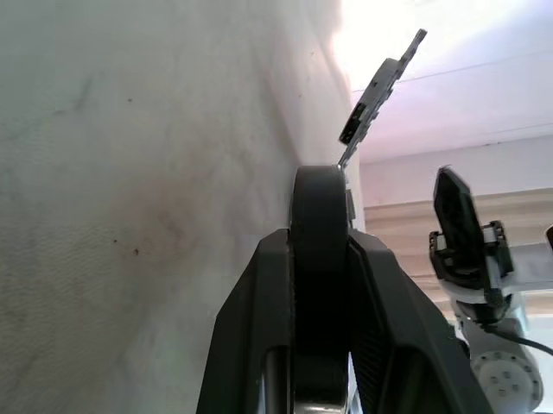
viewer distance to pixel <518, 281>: 29 cm
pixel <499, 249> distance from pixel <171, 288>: 26 cm
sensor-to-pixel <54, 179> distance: 7 cm
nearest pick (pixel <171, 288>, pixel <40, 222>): pixel <40, 222>
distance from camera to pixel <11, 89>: 7 cm
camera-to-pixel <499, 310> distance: 32 cm
